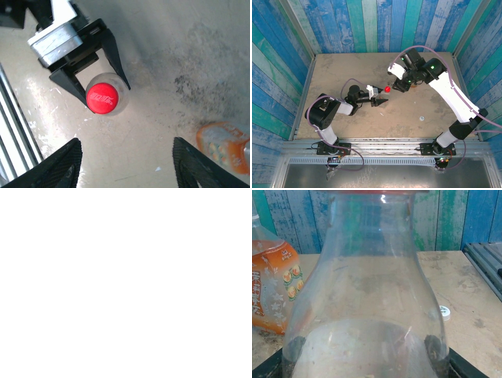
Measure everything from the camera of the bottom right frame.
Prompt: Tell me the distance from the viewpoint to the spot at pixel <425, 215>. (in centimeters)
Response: 62.9 cm

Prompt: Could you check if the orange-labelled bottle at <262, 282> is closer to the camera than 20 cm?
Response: No

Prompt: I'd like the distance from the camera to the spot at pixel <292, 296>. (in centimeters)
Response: 30.0 cm

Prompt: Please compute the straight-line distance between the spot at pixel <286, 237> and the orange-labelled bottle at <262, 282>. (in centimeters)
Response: 50.0 cm

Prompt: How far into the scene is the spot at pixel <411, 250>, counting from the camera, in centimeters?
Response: 7.8 cm

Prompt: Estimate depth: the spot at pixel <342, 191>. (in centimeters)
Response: 6.3 cm

